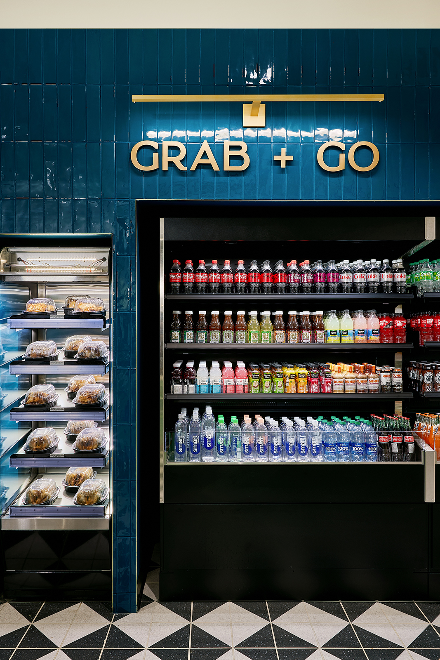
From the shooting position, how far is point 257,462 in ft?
9.02

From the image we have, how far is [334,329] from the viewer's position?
3006mm

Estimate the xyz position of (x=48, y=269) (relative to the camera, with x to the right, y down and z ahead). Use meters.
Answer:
(-1.24, -0.44, 2.84)

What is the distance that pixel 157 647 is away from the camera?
2.35 metres

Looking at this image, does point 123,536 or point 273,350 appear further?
point 273,350

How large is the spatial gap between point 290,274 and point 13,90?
7.49 ft

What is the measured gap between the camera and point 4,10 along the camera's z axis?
294 centimetres

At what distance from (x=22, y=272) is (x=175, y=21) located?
219 centimetres

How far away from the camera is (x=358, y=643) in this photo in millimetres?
2375

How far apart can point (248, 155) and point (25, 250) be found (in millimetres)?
1718

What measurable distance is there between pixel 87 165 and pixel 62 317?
105 centimetres

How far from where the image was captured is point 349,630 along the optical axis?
2.47m

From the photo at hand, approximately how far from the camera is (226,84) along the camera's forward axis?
8.77 ft

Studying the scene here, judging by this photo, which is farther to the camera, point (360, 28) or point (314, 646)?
point (360, 28)

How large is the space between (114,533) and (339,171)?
2.94 metres

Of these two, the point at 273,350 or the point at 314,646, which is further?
the point at 273,350

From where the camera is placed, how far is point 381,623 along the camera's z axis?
2.54 meters

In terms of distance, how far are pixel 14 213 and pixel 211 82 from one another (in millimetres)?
1610

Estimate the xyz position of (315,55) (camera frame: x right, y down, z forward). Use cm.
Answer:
(65, -187, 267)

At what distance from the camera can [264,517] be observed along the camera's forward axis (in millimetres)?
2748

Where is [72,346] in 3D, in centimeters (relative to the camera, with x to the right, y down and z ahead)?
(-107, 12, 282)
